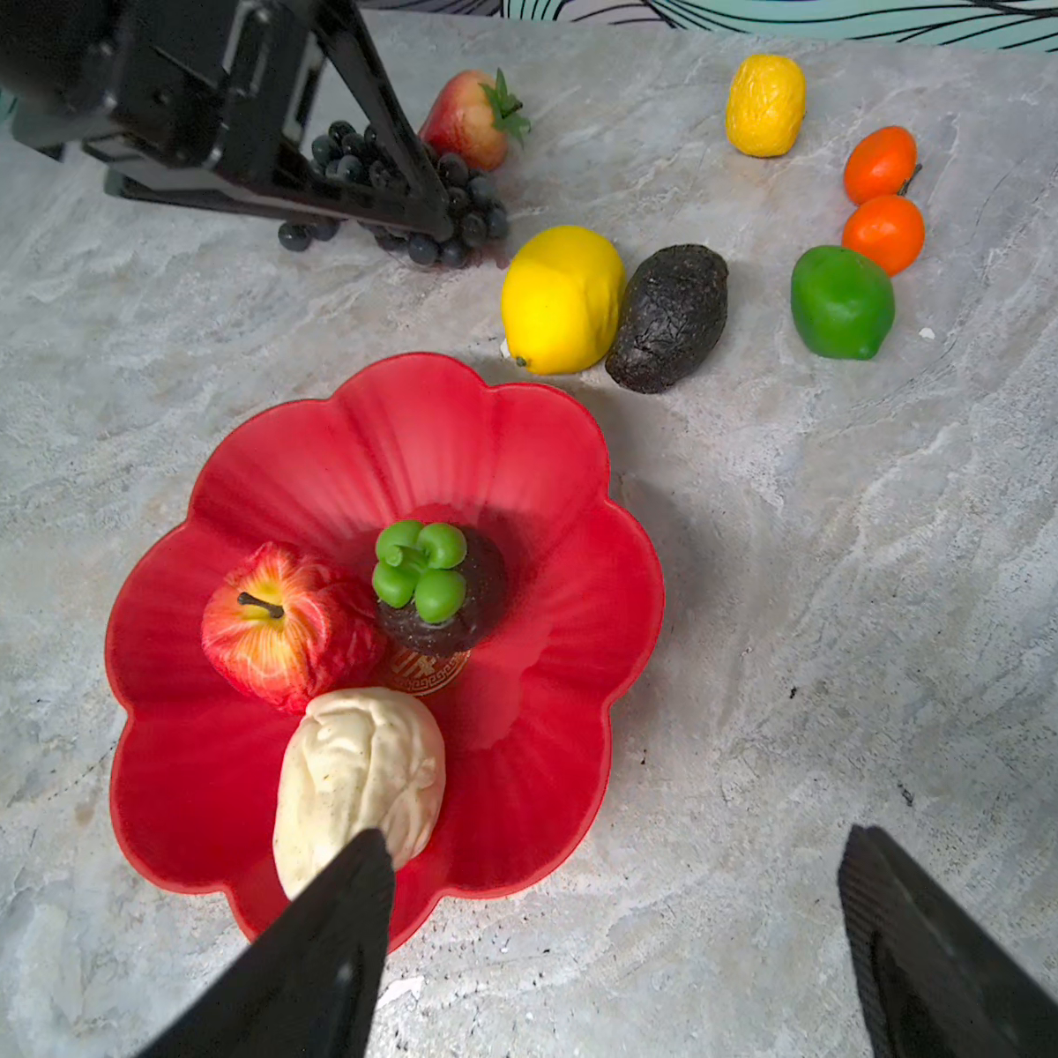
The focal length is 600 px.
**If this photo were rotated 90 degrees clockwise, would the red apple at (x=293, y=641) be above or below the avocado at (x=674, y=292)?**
Above

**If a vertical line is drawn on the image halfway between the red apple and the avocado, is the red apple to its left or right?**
Left

